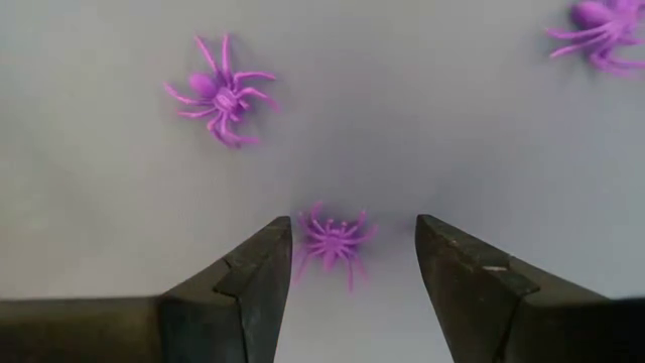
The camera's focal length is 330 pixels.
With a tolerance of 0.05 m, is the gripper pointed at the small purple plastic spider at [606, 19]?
No
